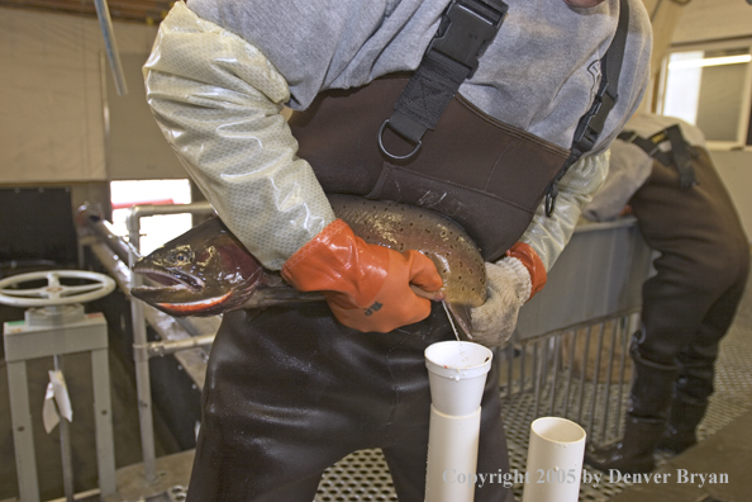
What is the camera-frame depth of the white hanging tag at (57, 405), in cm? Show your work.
Opposite edges: (51, 370), (51, 432)
True size parallel to the image plane ≈ 20.9 cm
Apparent size = 432 - 370 = 62 px
Focal length ≈ 530 px
Distance = focal length * true size / apparent size = 530 * 20.9 / 62 = 178.7 cm
